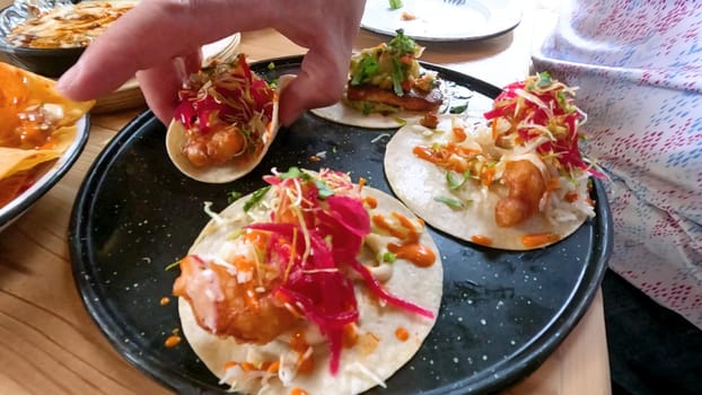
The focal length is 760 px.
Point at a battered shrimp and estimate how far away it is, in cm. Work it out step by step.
Pixel: (233, 301)
Edges: (180, 277), (292, 327)
Apparent span = sqrt((292 - 180)**2 + (327 - 277)**2) = 123 px
Physical span ~ 5.7 cm
Depth = focal length * physical span / apparent span = 760 * 5.7 / 123 = 35.2 cm
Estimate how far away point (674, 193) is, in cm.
47.7
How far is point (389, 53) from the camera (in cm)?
52.9
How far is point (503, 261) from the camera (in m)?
0.422
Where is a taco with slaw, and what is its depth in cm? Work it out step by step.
Pixel: (498, 169)
Edges: (389, 183), (581, 158)
Apparent span = sqrt((581 - 389)**2 + (183 - 158)**2) = 194 px
Physical span ~ 11.8 cm
Depth = focal length * physical span / apparent span = 760 * 11.8 / 194 = 46.2 cm
